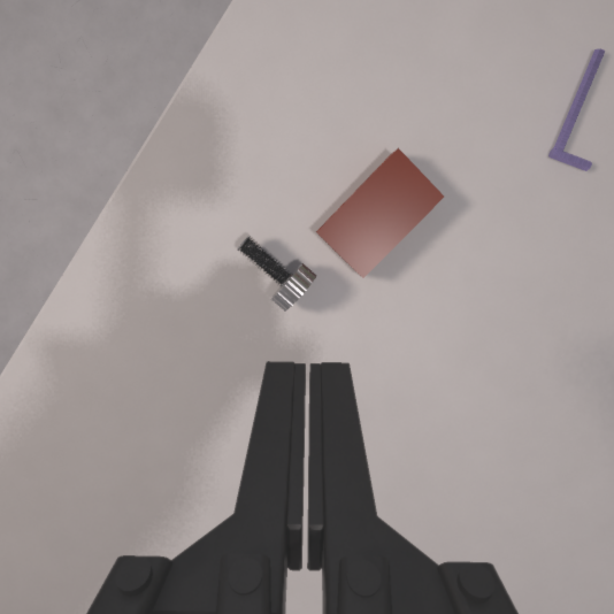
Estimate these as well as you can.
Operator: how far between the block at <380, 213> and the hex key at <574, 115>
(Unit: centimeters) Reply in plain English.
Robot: 10.7 cm
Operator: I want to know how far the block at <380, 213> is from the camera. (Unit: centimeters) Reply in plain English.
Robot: 21.2 cm.
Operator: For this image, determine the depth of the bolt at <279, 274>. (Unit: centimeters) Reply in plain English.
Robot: Somewhere near 21.7 cm.
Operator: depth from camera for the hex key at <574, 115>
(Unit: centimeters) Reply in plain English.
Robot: 21.7 cm.
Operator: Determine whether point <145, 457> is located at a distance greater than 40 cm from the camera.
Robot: no
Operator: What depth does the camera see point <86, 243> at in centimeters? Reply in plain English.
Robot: It's roughly 22.8 cm from the lens.
